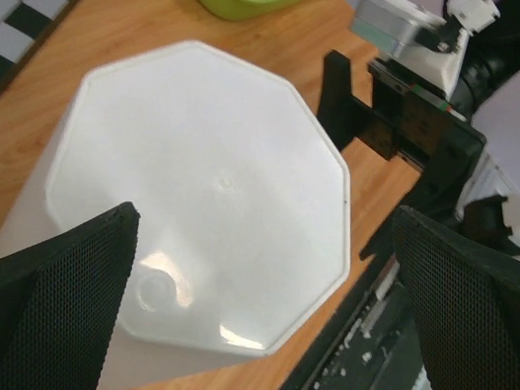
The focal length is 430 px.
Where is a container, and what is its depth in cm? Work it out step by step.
Pixel: (188, 137)
Opposite edges: (76, 95), (285, 341)
Size in pixels = √((285 − 76)² + (341 − 95)²) = 323 px
Physical size ≈ 14.5 cm
Depth = focal length × physical size ÷ size in pixels = 430 × 14.5 ÷ 323 = 19.3 cm
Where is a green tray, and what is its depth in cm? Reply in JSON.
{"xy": [227, 2], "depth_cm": 60.2}
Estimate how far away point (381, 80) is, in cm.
30.9
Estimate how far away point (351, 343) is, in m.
0.544
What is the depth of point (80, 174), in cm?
17.6
